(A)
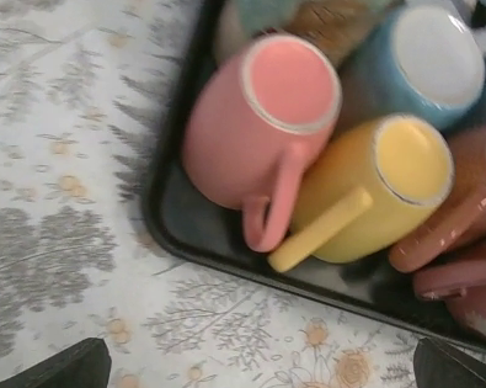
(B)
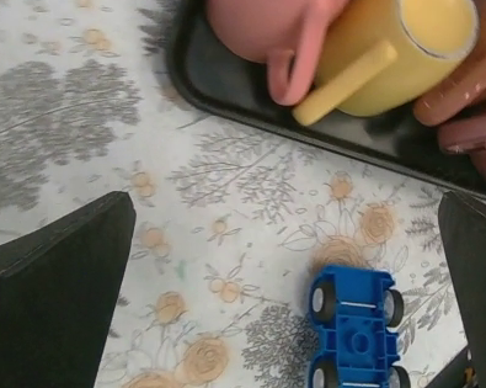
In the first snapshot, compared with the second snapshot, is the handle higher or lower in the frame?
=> lower
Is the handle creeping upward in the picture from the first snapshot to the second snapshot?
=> yes
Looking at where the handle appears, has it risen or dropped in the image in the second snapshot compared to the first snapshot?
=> risen
